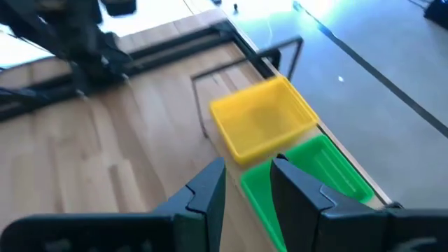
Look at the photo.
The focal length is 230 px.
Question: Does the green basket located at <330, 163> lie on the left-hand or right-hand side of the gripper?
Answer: Right

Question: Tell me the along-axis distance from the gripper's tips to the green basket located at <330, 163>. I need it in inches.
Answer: 8.7 inches

